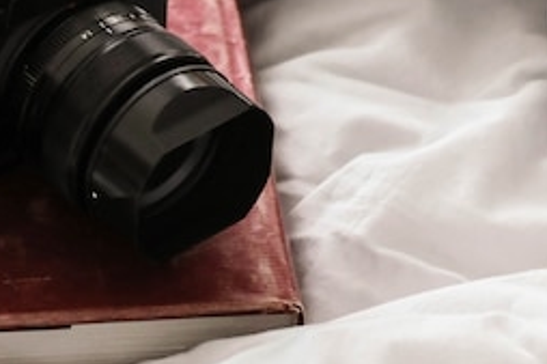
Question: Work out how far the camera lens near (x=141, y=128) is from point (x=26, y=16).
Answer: 0.059m

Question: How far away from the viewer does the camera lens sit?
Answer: 0.843m

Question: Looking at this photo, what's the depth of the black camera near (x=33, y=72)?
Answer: 0.873m

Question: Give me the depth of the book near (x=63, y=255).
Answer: 0.871m

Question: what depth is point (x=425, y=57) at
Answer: 0.949m

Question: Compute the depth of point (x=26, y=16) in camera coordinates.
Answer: 0.875m

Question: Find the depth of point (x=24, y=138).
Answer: 0.878m

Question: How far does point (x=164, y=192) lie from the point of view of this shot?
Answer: 0.870m

